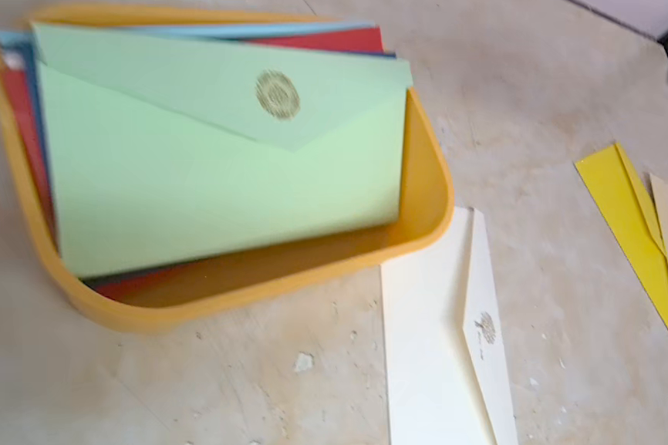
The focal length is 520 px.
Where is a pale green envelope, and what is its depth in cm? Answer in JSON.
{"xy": [204, 178], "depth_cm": 27.2}
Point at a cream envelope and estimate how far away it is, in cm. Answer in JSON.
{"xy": [451, 416], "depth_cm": 36.8}
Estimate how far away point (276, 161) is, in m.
0.292
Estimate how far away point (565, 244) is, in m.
0.506
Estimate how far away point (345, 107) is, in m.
0.316
